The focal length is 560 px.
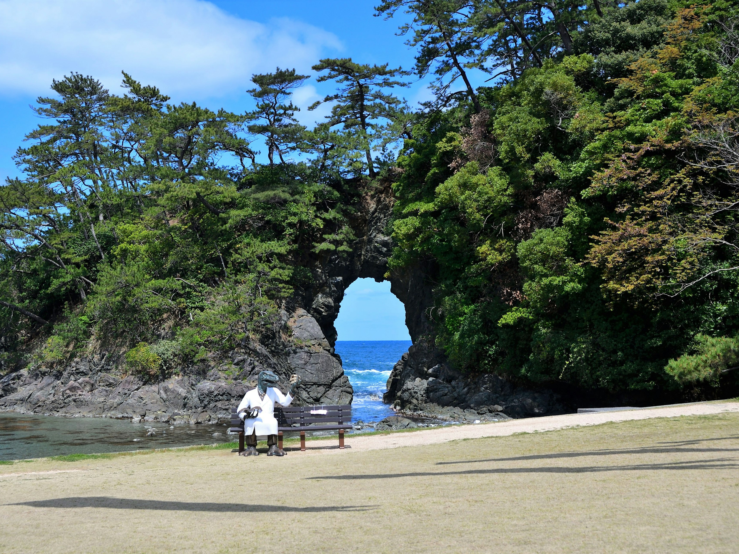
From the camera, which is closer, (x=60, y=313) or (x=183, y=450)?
(x=183, y=450)

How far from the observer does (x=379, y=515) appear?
551 cm

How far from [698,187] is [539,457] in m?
12.9

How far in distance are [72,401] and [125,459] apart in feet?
62.7

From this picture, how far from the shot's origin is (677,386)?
17.3m

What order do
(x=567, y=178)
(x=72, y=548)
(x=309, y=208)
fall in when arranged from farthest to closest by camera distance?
(x=309, y=208) > (x=567, y=178) > (x=72, y=548)

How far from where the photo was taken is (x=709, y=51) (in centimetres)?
1836

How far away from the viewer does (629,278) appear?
1665 centimetres

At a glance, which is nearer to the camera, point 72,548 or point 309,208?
point 72,548

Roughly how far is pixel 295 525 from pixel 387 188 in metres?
31.2

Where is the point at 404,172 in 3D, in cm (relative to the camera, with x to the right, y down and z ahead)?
(190, -570, 3053)

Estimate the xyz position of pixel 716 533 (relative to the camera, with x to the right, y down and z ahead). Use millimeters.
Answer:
(2688, 1991, 4348)

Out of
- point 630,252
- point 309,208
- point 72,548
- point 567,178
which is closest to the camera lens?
point 72,548

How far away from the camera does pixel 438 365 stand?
26.7 metres

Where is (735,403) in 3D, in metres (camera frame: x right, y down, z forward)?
(8.38, 2.89, 12.86)

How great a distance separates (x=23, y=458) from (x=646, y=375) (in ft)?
59.0

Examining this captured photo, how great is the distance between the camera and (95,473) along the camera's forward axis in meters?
9.30

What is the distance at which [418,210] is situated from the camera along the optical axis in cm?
2821

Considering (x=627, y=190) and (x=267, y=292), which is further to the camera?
(x=267, y=292)

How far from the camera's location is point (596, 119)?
20.0 meters

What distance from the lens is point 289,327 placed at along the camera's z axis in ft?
103

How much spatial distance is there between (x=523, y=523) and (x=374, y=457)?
5300 mm

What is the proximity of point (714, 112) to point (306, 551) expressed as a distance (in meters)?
17.9
